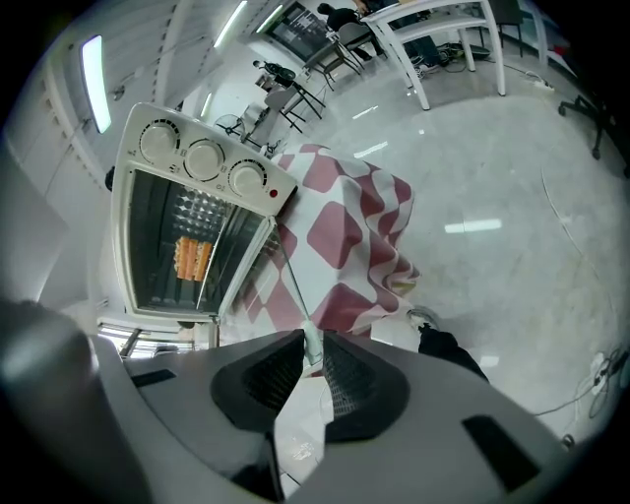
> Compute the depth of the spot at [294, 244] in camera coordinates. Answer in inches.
It's about 9.0 inches away.
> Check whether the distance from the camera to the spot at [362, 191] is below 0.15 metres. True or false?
false
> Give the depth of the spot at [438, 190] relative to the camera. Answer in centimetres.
Around 66.7 centimetres.
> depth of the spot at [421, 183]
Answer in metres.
The camera is 0.744 metres from the spot at [421, 183].
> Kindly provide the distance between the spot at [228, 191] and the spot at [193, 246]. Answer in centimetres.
Best guess: 17.0 centimetres.
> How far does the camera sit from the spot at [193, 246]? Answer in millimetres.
I'd estimate 259 millimetres.
